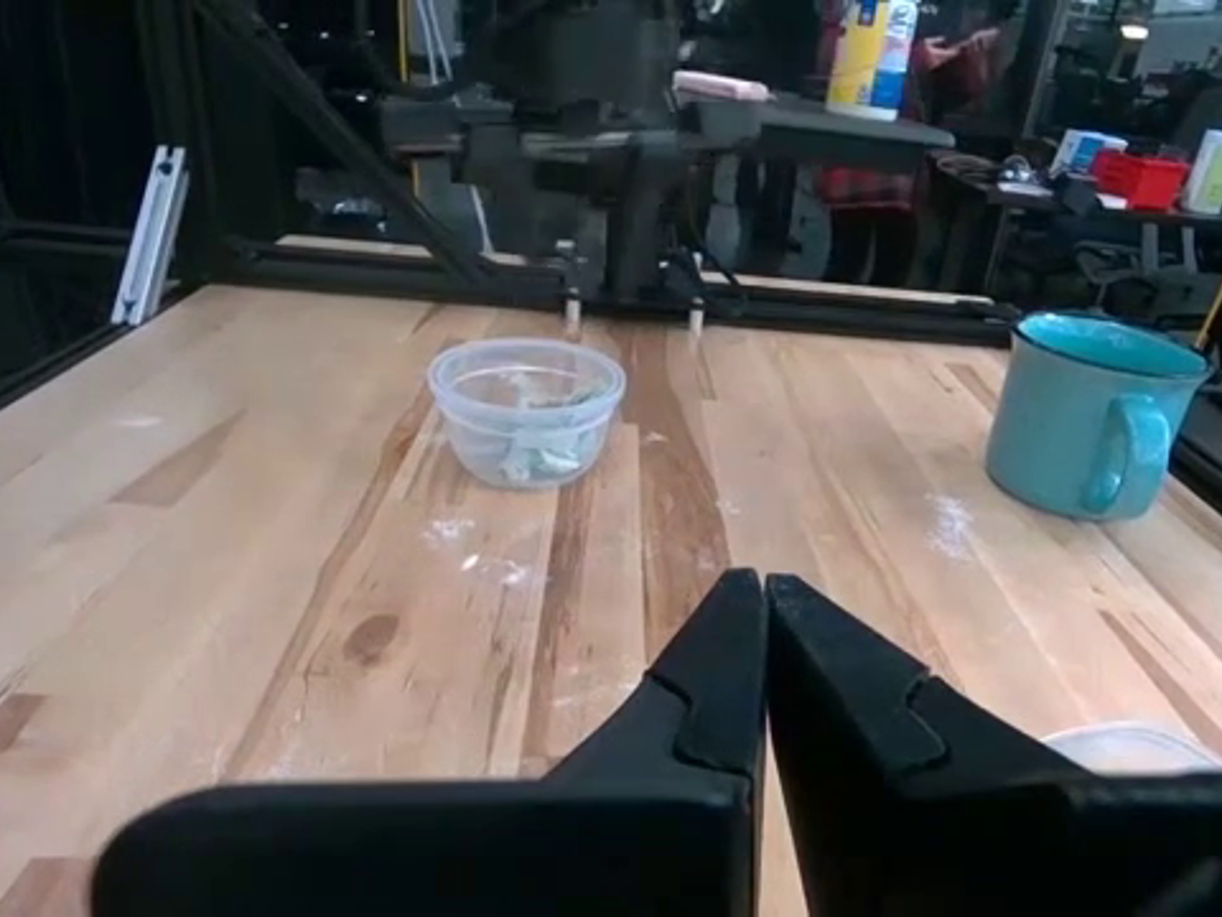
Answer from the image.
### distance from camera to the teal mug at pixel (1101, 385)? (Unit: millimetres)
443 millimetres

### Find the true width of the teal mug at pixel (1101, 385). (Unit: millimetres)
92 millimetres

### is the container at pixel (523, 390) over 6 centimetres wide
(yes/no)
Yes

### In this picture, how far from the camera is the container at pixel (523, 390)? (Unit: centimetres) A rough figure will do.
50 centimetres

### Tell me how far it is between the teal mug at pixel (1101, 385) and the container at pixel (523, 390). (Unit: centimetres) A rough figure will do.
33 centimetres

